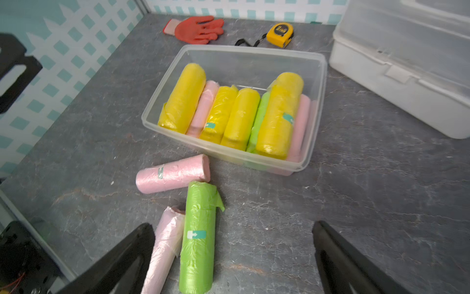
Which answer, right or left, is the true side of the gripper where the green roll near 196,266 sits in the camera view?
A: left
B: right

A

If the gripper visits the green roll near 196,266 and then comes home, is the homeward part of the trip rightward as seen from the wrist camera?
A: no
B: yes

B

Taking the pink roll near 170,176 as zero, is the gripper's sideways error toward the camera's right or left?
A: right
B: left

A

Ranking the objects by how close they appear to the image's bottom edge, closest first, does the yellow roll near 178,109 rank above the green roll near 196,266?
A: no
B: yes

A

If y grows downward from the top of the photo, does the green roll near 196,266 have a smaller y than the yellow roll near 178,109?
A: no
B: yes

A

